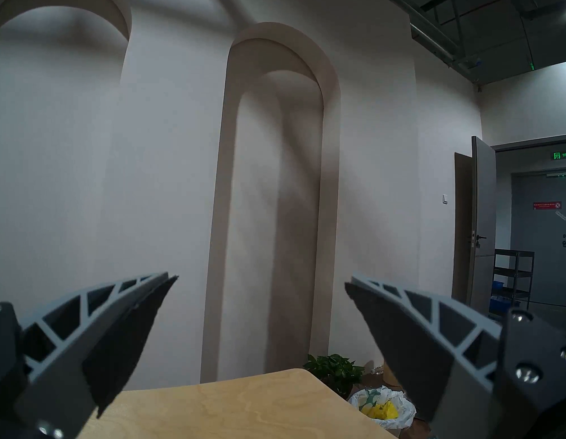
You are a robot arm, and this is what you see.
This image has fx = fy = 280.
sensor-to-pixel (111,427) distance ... 0.24 metres.
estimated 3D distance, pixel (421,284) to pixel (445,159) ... 1.35 metres.
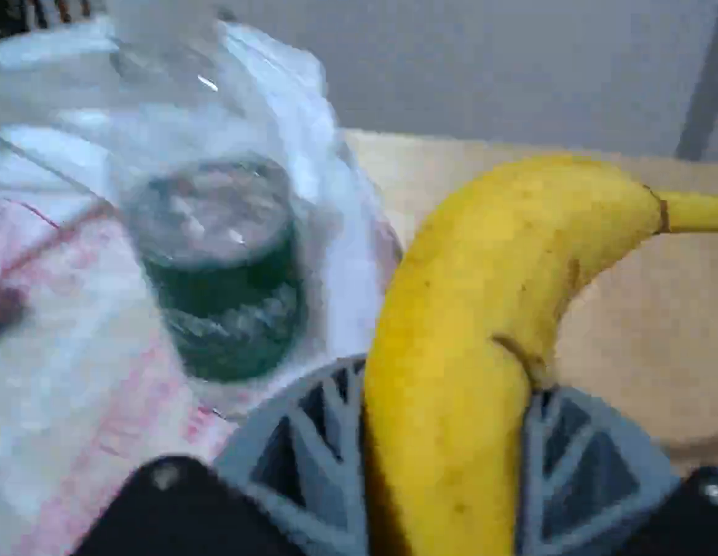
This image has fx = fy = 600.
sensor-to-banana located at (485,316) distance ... 0.10 metres.
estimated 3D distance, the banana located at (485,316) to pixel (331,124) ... 0.20 metres.
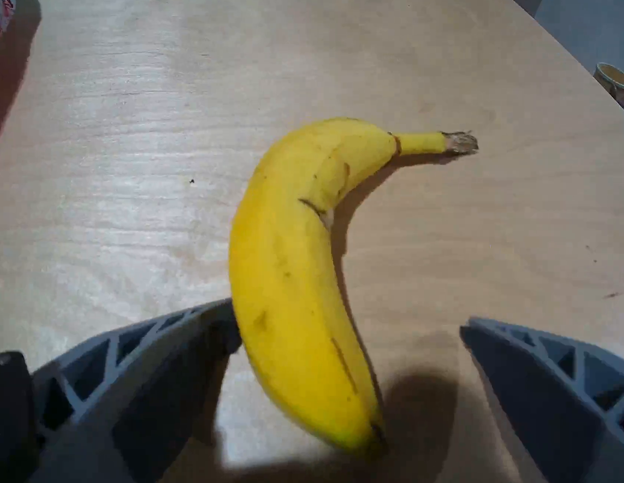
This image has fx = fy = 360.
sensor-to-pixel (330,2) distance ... 0.26 metres.
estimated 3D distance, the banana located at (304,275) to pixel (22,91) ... 0.21 metres.
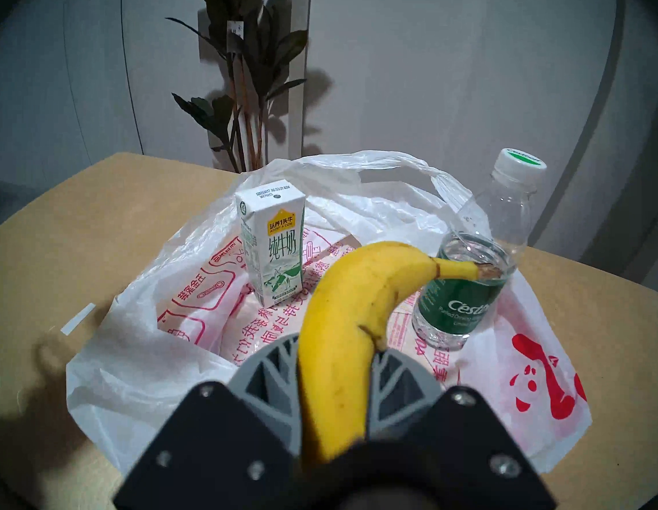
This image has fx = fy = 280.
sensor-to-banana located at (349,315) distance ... 0.10 metres.
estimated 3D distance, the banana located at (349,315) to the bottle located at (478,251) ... 0.14 metres.
